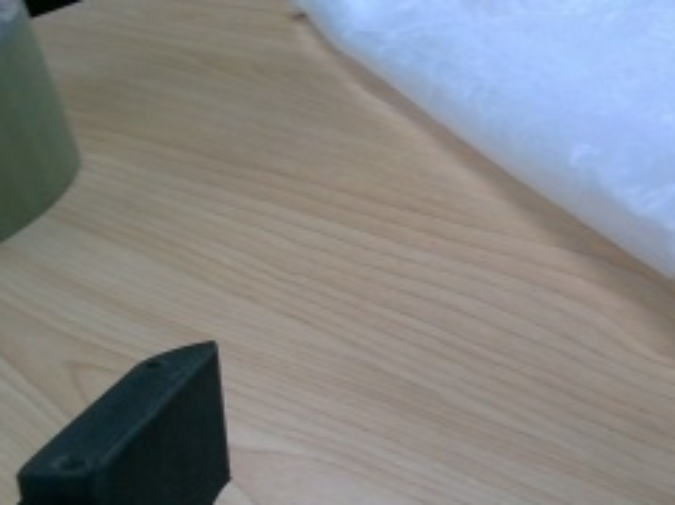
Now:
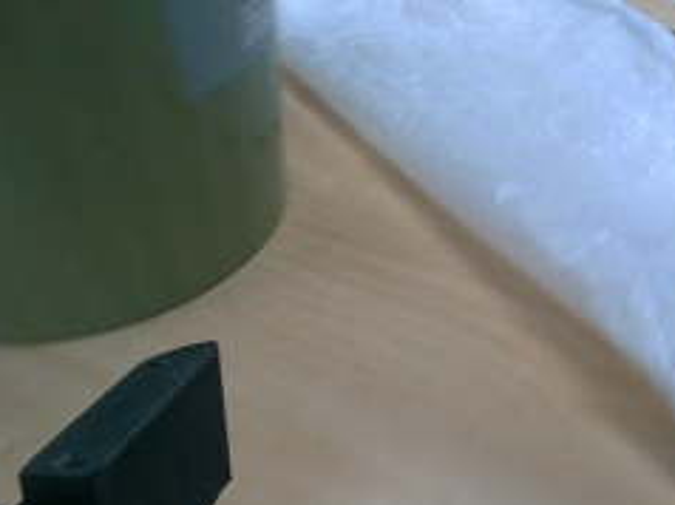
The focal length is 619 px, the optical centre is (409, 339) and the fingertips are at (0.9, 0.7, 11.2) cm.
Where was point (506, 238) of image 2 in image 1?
[581, 194]
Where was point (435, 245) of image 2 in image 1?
[508, 211]
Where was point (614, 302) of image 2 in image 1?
out of view
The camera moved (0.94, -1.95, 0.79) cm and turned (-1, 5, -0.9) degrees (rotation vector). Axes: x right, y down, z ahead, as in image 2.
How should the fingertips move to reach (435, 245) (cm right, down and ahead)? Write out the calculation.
In image 1: (508, 211)
Lens distortion: small
Corrected for the turn = (508, 211) rotated by (1, -5, 0.9) degrees = (456, 202)
Disparity in y = 202 - 245 = -43 px
Pixels from centre = 202 - 339 = -137 px
Depth = (focal length * move down - pixels from centre * move ahead) / disparity = (619 * (-1.95) - (-137) * 0.79) / (-43) = (-1207.05 - (-108.23)) / (-43) = -1098.82 / (-43) = 25.6 cm
Right of the camera = (x - centre x) * depth / focal length = (435 - 409) * 25.6 / 619 = 1.1 cm
Down from the camera = (y - centre y) * depth / focal length = (245 - 339) * 25.6 / 619 = -3.9 cm
From the fingertips = (right, down, depth) - fingertips = (1.1, -3.9, 25.6) - (0.9, 0.7, 11.2) = (0.2, -4.6, 14.4) cm
If I closed now, would that point be between the fingertips? no
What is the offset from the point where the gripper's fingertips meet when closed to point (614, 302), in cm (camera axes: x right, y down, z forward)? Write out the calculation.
In image 1: out of view, so can't triangulate
Depth ~ 20.1 cm
Right of the camera = (x - centre x) * depth / focal length = (614 - 409) * 20.1 / 619 = 6.7 cm
Down from the camera = (y - centre y) * depth / focal length = (302 - 339) * 20.1 / 619 = -1.2 cm
From the fingertips = (right, down, depth) - fingertips = (6.7, -1.2, 20.1) - (0.9, 0.7, 11.2) = (5.8, -1.9, 8.9) cm
If I closed now, would that point be between the fingertips? no
